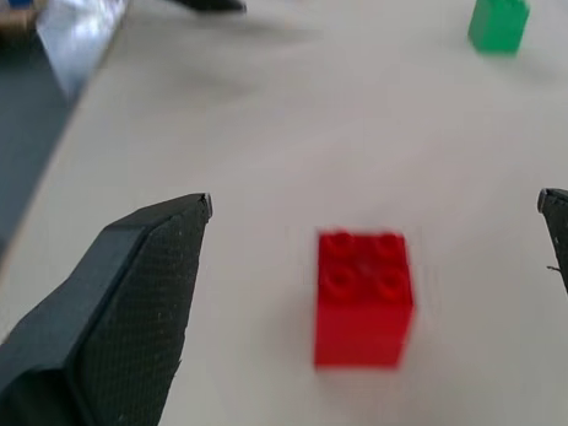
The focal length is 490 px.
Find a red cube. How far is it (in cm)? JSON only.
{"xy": [364, 282], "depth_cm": 15.7}
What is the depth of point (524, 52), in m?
0.383
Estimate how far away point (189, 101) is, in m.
0.290
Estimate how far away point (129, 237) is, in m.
0.073
